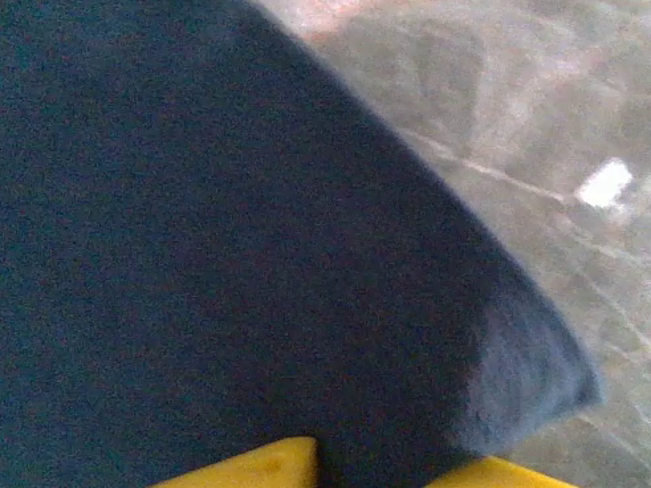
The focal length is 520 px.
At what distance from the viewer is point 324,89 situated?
0.250 feet

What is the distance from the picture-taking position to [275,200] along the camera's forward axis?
0.079 meters

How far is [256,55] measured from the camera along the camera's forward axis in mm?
76

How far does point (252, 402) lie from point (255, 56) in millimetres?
54

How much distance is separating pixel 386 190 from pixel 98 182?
4.4 centimetres

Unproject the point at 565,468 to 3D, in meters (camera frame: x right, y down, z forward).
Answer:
(0.043, 0.040, 0.087)

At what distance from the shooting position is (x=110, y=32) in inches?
3.04

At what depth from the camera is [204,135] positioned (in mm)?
79

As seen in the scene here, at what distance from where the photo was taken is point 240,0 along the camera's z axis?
0.075 m

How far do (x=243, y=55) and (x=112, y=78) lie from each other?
20 millimetres

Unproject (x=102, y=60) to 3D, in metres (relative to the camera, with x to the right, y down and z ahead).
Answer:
(-0.032, -0.027, 0.078)

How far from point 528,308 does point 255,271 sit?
0.143ft

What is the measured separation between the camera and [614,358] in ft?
0.269

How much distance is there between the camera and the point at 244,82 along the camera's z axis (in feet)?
0.251

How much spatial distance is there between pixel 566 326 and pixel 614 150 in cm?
2.9

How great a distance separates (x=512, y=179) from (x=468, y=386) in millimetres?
33

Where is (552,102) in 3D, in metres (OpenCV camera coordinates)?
(0.033, -0.020, 0.073)

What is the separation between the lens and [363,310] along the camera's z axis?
0.264ft
